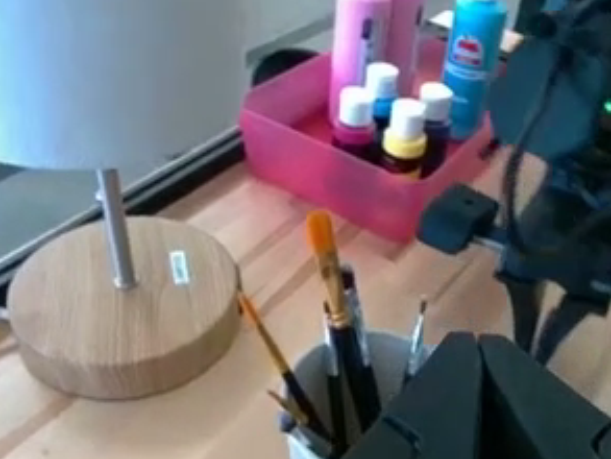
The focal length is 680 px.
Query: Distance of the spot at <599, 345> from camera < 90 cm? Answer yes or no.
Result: Yes.
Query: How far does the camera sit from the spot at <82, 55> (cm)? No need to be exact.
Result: Estimated at 29 cm.
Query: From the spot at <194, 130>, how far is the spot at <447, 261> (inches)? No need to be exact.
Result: Around 11 in.
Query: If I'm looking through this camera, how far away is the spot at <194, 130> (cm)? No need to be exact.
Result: About 33 cm from the camera.
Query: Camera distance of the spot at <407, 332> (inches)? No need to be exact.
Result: Somewhere near 19 in.
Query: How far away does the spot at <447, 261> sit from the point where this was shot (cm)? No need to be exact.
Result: Close to 53 cm.
